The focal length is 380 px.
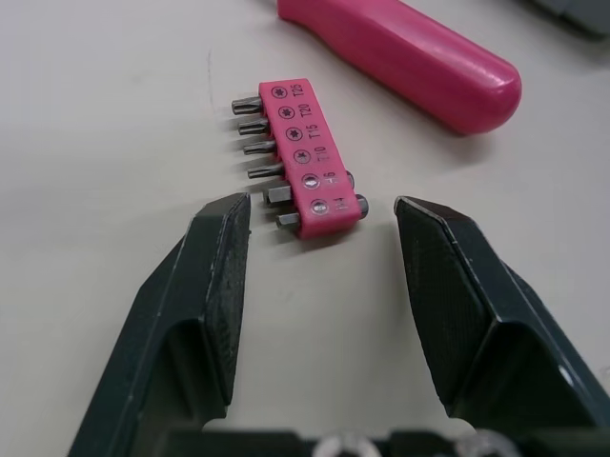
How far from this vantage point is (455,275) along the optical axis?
2.60 inches

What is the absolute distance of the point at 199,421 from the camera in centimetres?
6.7

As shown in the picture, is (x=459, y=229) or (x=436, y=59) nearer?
(x=459, y=229)

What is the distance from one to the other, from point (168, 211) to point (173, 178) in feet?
0.035

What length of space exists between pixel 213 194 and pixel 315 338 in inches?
1.90

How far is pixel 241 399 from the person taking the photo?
0.263ft

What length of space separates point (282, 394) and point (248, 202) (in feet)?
0.167

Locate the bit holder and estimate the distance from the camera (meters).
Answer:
(304,157), 0.103 meters

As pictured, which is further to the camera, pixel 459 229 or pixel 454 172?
pixel 454 172

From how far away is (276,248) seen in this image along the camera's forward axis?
10.1 centimetres

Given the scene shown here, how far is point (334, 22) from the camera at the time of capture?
0.127 metres

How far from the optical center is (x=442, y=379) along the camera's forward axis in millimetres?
72

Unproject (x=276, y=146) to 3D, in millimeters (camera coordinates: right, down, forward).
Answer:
(-8, -24, 107)

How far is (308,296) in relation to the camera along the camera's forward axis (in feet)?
0.316

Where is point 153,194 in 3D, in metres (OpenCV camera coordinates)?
(-0.042, -0.009, 0.102)

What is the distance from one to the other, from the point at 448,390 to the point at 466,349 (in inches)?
0.48

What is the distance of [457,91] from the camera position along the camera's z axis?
113mm

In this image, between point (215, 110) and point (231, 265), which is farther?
point (215, 110)
